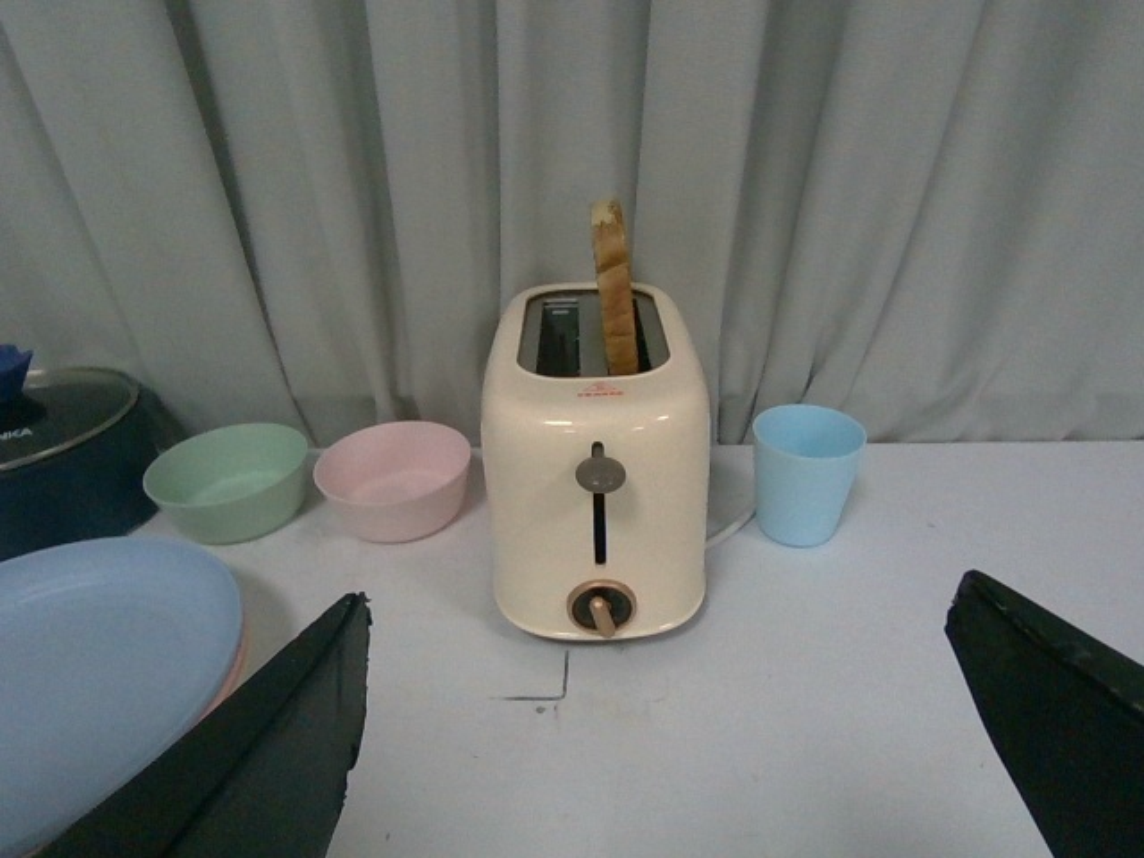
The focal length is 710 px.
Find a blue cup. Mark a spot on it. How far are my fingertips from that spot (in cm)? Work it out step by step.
Where the fingertips would meet: at (628, 597), depth ≈ 10.0 cm
Blue cup: at (808, 510), depth ≈ 48.4 cm
Forward = object depth - fingertip depth = 48.4 - 10.0 = 38.4 cm
Right of the fingertips ≈ 15.3 cm
Down from the fingertips ≈ 2.7 cm
Distance = √(forward² + right² + down²) = √(38.4² + 15.3² + 2.7²) = 41.4 cm
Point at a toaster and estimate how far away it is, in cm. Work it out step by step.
Pixel: (597, 456)
Opposite edges: (483, 461), (708, 461)
Apparent size = 708 - 483 = 225 px
Actual size ≈ 12.1 cm
Distance from the camera = focal length × actual size / apparent size = 710 × 12.1 / 225 = 38.2 cm
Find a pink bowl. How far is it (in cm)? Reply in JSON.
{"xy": [390, 481], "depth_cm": 58.2}
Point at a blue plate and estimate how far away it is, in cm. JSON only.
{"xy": [120, 630], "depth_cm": 43.7}
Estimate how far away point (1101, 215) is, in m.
0.496
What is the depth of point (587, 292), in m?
0.518
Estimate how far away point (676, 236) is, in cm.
50.0
